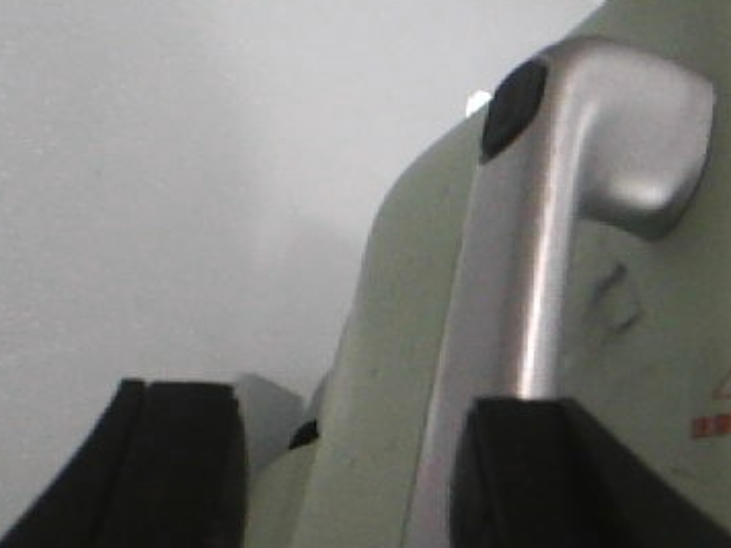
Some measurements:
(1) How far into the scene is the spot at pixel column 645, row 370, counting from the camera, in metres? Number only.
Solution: 0.177
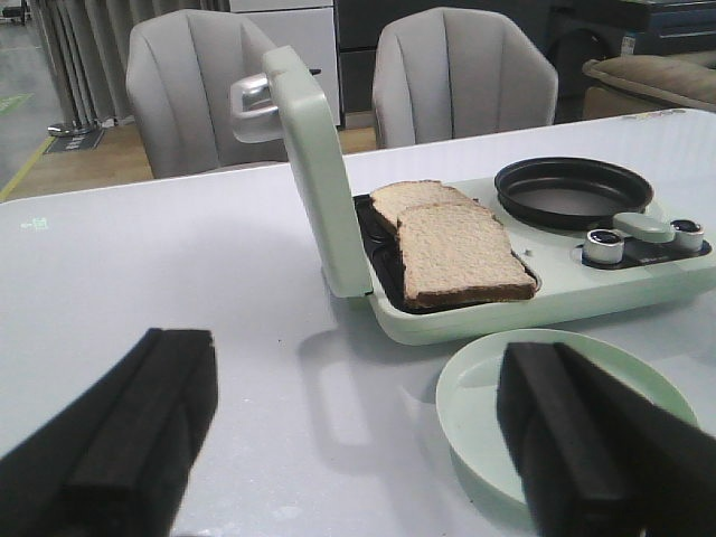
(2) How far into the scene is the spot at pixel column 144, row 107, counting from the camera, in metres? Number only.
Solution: 1.508
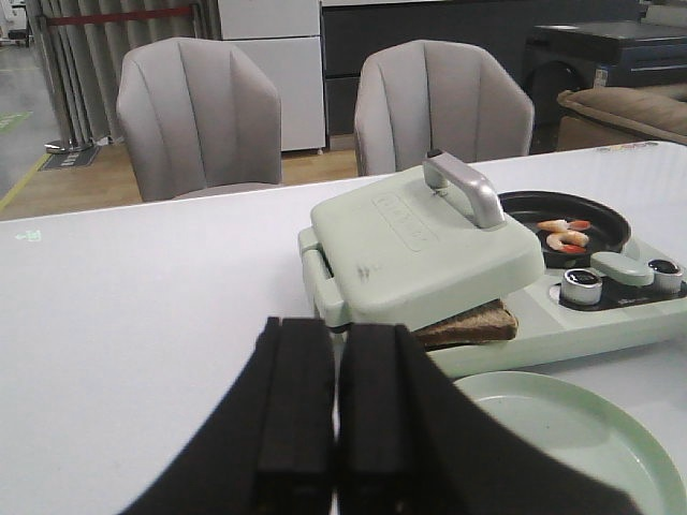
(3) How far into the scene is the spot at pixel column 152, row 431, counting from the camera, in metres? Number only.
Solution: 0.436
